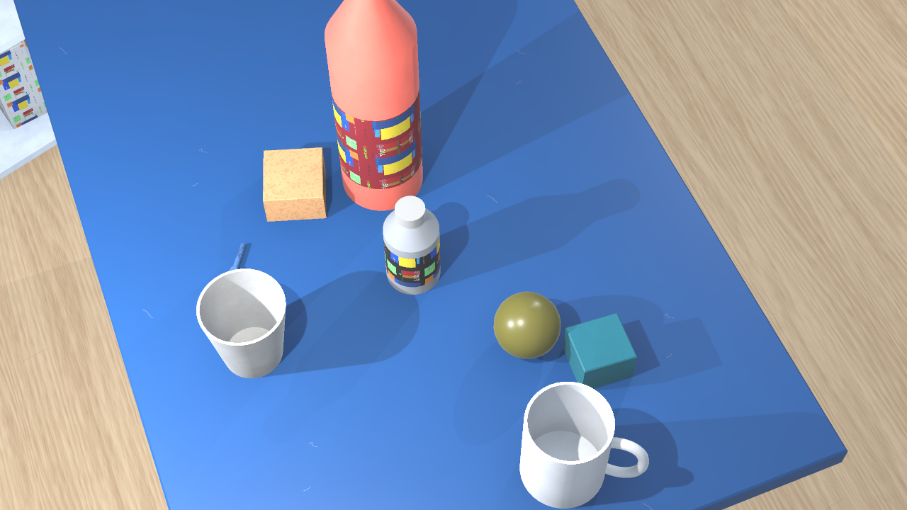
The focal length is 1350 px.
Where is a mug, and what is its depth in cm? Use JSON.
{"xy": [571, 436], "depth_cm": 130.9}
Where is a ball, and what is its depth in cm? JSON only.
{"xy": [527, 325], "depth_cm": 130.9}
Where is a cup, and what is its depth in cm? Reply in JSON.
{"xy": [244, 319], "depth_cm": 136.5}
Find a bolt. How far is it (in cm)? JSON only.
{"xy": [238, 257], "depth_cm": 141.8}
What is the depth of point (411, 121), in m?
1.358
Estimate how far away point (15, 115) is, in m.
2.434
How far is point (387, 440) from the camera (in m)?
1.312
